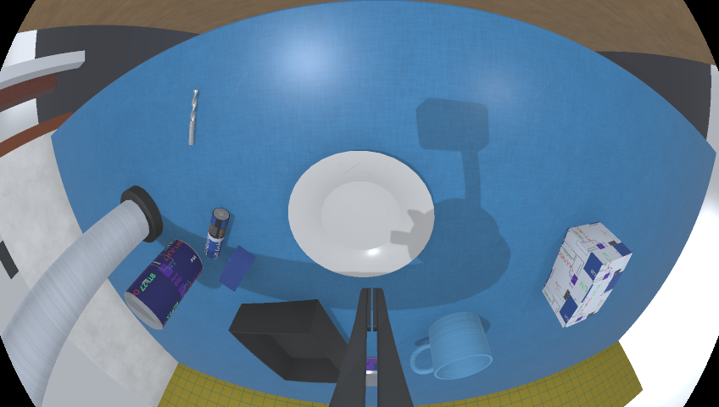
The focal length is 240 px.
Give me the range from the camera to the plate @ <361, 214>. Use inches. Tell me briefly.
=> Approximately 9.1 inches.
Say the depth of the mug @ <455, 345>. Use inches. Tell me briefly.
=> Approximately 10.2 inches.
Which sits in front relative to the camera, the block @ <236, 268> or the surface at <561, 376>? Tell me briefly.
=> I'd say the block @ <236, 268>.
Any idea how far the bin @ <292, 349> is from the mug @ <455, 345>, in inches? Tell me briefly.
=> It's about 11.6 inches.
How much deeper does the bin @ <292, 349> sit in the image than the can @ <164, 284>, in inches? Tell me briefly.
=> Estimated 6.7 inches.
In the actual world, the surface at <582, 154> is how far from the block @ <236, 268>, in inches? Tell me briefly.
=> approx 16.9 inches
